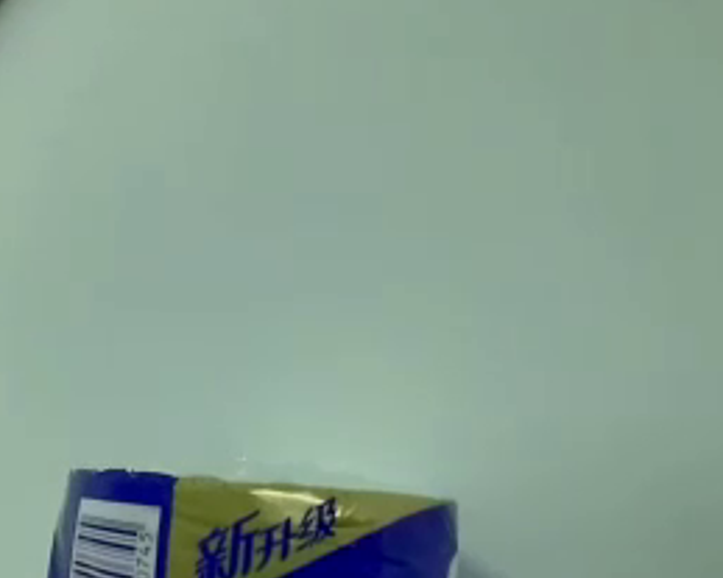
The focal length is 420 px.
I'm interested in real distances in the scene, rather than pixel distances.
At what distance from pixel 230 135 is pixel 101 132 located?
162 mm

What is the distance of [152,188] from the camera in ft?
0.834

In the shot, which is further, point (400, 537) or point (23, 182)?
point (23, 182)

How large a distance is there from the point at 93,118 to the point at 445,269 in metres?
0.340

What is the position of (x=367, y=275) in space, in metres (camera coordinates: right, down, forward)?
(0.002, -0.006, 0.173)

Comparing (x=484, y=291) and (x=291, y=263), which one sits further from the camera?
(x=291, y=263)

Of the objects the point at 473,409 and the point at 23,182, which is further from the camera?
the point at 23,182

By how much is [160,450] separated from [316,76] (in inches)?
8.29

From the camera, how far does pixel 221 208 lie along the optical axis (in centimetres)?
22.0

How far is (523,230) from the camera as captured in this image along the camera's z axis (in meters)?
0.156

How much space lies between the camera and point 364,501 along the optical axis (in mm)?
57

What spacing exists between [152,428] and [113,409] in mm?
40

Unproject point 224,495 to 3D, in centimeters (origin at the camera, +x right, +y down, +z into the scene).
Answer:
(-1.8, 2.8, 5.1)

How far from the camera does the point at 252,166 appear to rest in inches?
8.64

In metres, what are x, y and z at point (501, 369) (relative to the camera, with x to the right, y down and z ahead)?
(0.047, 0.025, 0.142)

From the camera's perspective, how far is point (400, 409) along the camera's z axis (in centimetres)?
15.0

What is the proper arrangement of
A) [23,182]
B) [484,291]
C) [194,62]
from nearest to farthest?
[484,291], [194,62], [23,182]

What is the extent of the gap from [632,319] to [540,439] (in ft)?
0.158

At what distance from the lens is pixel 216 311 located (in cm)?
19.9

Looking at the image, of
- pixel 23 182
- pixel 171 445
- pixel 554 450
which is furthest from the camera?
pixel 23 182

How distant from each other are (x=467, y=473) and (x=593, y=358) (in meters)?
0.055

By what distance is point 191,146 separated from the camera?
24.9cm

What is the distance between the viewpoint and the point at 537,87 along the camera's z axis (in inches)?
6.76
